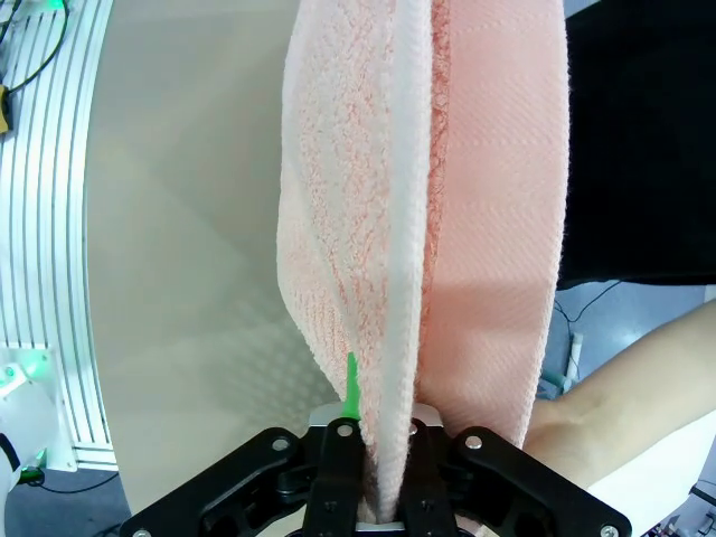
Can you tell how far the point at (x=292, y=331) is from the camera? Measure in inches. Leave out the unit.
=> 20.2
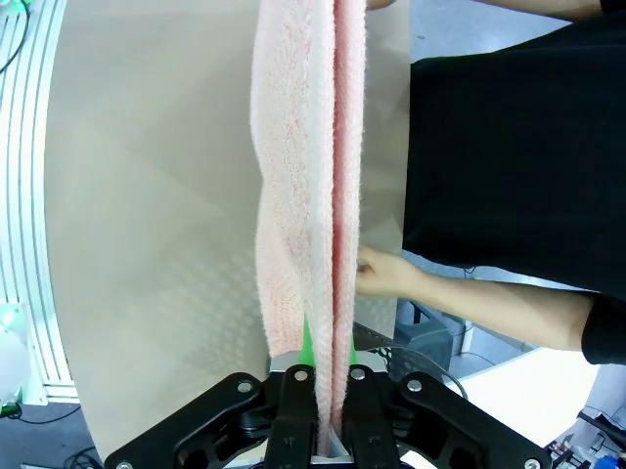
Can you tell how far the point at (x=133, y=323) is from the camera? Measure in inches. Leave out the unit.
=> 19.4
